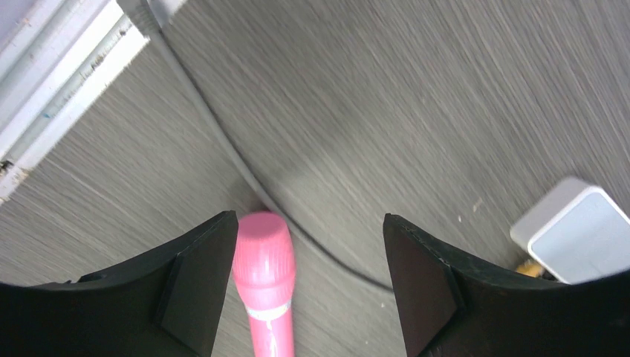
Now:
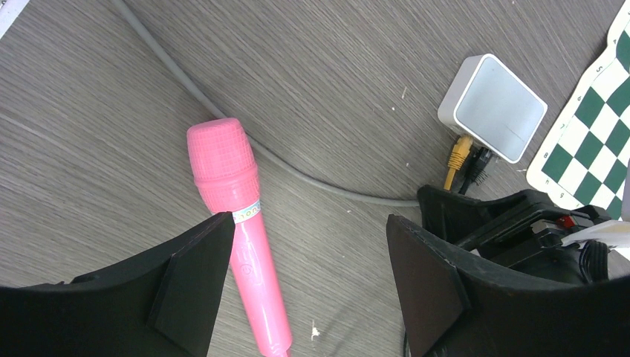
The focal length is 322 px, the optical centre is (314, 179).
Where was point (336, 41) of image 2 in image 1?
[413, 146]
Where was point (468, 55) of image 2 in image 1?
[569, 174]
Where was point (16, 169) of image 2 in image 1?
[83, 224]
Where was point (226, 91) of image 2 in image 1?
[284, 182]
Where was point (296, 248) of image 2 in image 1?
[321, 327]
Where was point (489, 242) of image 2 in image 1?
out of view
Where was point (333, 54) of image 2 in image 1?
[406, 159]
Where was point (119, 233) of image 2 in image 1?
hidden
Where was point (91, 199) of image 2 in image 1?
hidden
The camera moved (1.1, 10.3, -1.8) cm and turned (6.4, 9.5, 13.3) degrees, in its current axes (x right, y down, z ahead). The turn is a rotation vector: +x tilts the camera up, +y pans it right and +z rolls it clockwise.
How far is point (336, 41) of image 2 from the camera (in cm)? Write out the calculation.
Match in image 1: (413, 146)
Lens distortion: small
With the camera's turn undone = (413, 146) rotated by (-6.4, -9.5, -13.3) degrees = (351, 167)
Parallax in y = 167 - 41 = 126 px
Pixels from centre = 167 - 179 = -12 px
Depth = (focal length * move down - pixels from centre * move ahead) / parallax = (322 * 10.3 - (-12) * (-1.8)) / 126 = (3316.6 - 21.6) / 126 = 3295 / 126 = 26.2 cm
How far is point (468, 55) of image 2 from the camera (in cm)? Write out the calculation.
Match in image 1: (569, 174)
Lens distortion: small
With the camera's turn undone = (569, 174) rotated by (-6.4, -9.5, -13.3) degrees = (488, 162)
Parallax in y = 162 - 55 = 107 px
Pixels from centre = 162 - 179 = -17 px
Depth = (focal length * move down - pixels from centre * move ahead) / parallax = (322 * 10.3 - (-17) * (-1.8)) / 107 = (3316.6 - 30.6) / 107 = 3286 / 107 = 30.7 cm
